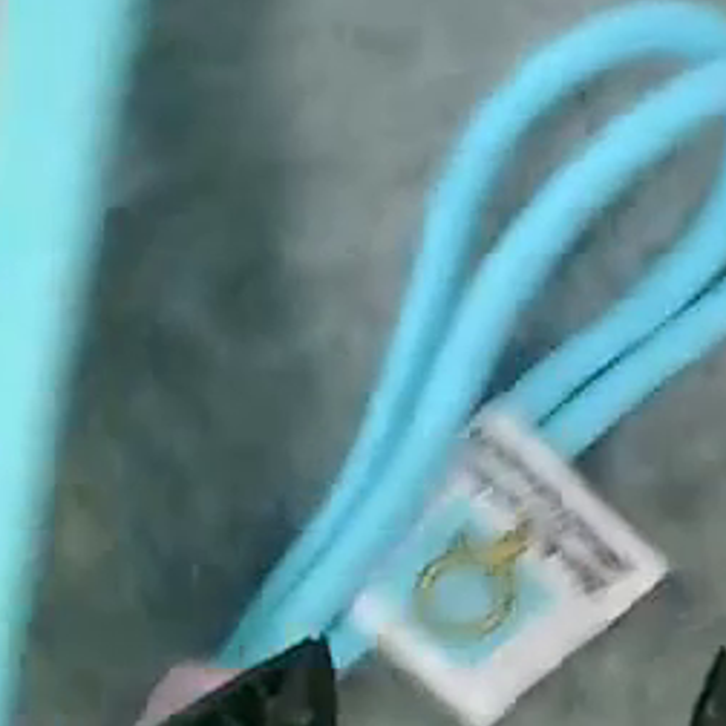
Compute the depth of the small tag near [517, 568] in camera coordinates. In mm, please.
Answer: ~157 millimeters
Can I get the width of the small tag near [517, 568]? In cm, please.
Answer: ~3.1 centimeters
